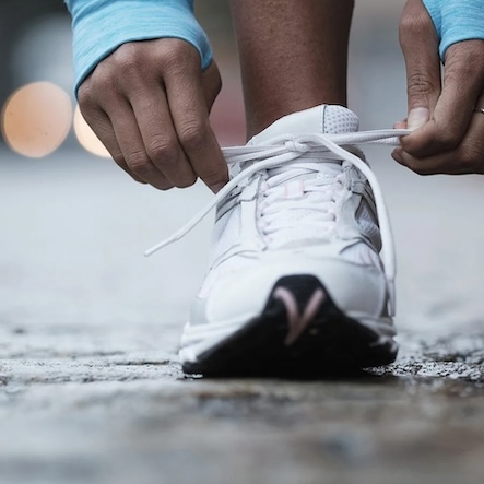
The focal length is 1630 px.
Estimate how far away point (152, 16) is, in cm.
81.4
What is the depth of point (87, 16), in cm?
83.9
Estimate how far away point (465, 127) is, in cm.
79.9
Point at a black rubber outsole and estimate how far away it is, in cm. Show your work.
Location: (296, 345)
Opposite edges: (185, 363), (392, 341)
Size in pixels = √((392 - 185)² + (363 - 341)²) = 208 px
Physical size ≈ 9.6 cm
Distance from the camera = focal length × physical size / size in pixels = 1630 × 9.6 / 208 = 75.2 cm
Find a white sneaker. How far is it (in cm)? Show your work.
Location: (295, 257)
Opposite edges: (269, 373), (332, 106)
Size in pixels = √((332 - 269)² + (373 - 106)²) = 274 px
Physical size ≈ 13.1 cm
Distance from the camera = focal length × physical size / size in pixels = 1630 × 13.1 / 274 = 77.9 cm
